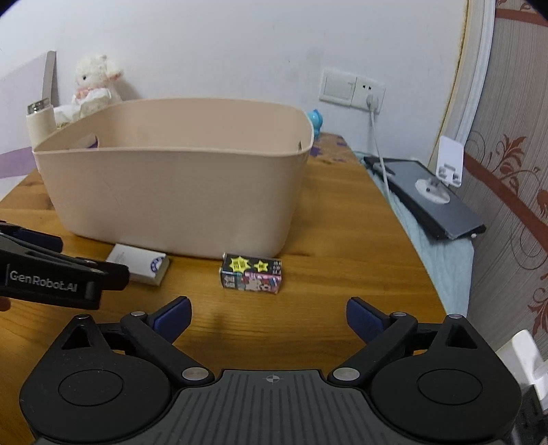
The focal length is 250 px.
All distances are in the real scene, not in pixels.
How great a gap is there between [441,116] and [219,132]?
672mm

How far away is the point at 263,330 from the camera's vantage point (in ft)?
0.649

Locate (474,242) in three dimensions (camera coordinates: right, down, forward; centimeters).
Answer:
(56.1, 0.5, 54.4)

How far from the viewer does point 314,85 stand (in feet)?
1.817

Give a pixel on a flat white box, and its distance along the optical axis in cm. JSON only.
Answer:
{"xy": [139, 263], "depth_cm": 21.5}

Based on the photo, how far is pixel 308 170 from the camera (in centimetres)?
43.1

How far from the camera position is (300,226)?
306 millimetres

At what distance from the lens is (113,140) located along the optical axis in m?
0.322

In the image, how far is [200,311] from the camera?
0.204m

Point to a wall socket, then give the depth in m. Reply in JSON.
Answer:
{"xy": [353, 89], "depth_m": 0.553}

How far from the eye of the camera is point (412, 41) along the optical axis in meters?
0.442

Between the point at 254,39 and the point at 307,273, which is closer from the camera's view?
the point at 307,273

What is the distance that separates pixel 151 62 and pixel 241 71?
239 mm

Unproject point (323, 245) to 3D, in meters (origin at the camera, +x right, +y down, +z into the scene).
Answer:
(0.058, 0.005, 0.285)

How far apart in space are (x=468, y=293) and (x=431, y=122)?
1.634 feet

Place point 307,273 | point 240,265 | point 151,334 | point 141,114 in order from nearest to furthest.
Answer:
point 151,334
point 240,265
point 307,273
point 141,114

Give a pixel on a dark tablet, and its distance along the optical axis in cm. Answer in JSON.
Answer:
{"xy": [444, 215], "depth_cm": 46.4}

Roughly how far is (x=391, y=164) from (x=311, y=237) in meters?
0.459

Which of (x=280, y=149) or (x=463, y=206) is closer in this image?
(x=280, y=149)

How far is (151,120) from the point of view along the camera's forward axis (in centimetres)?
32.8
